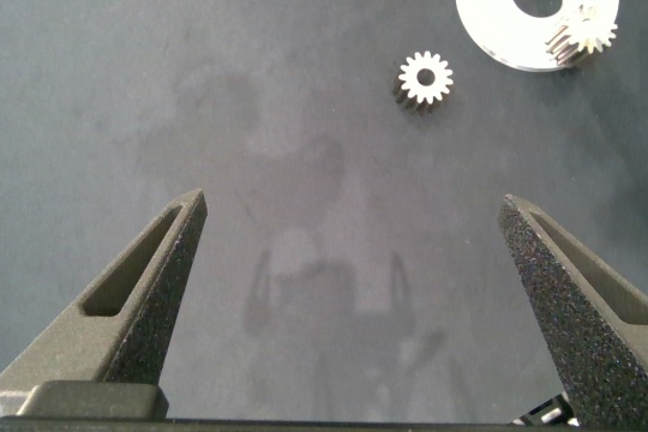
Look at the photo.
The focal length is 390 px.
Prompt: How wide is the gear near (423, 83), for grasping purposes?
[A] 0.9 centimetres
[B] 1.9 centimetres
[C] 4.0 centimetres
[D] 0.4 centimetres
Response: C

Prompt: Tell me how far into the scene the gear near (423, 83) sits, measured from the camera.
[A] 19.1 centimetres
[B] 31.2 centimetres
[C] 83.4 centimetres
[D] 51.0 centimetres
Response: B

